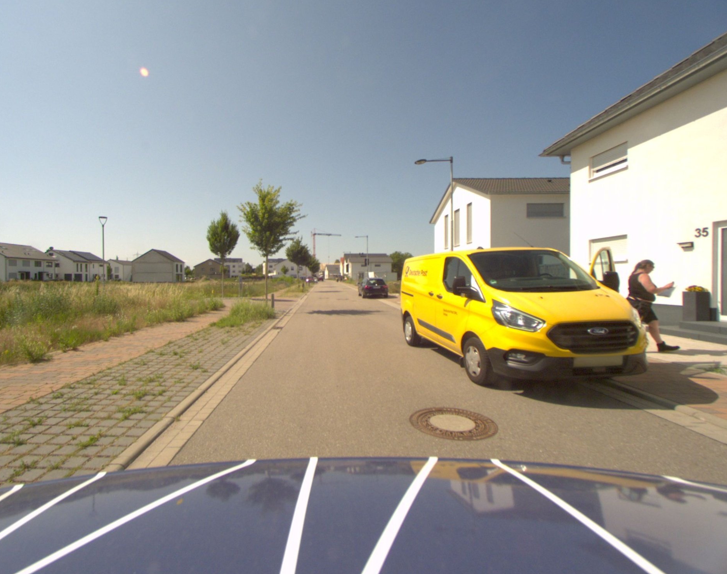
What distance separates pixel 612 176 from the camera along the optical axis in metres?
11.6

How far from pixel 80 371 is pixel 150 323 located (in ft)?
15.6

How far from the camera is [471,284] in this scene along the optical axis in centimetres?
530

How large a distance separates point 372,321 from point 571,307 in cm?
887

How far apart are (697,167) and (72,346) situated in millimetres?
14517

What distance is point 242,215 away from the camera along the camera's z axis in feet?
50.4

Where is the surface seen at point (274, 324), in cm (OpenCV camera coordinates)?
(-334, 137, 1266)

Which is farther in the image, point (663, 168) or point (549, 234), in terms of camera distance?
point (549, 234)

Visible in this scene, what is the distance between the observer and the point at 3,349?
5639mm

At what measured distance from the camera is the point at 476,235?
20.6 meters

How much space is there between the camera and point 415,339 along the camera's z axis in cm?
771

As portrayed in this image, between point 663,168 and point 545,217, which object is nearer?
point 663,168

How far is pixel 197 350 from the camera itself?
25.3ft

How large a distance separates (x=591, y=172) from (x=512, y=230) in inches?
256

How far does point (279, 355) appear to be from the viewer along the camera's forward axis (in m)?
7.70

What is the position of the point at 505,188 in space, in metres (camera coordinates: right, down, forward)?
(7.27, -5.19, 19.76)

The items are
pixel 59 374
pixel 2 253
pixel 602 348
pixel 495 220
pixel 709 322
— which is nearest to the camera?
pixel 602 348

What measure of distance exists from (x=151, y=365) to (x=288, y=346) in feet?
10.5

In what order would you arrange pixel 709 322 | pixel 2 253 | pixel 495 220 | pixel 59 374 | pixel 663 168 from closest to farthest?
1. pixel 59 374
2. pixel 709 322
3. pixel 663 168
4. pixel 495 220
5. pixel 2 253

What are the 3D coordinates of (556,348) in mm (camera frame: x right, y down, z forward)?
(2098, 677, 4293)

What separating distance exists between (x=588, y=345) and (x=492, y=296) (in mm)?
1171

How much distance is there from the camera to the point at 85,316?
9917 mm

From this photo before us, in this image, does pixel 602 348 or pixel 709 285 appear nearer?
pixel 602 348
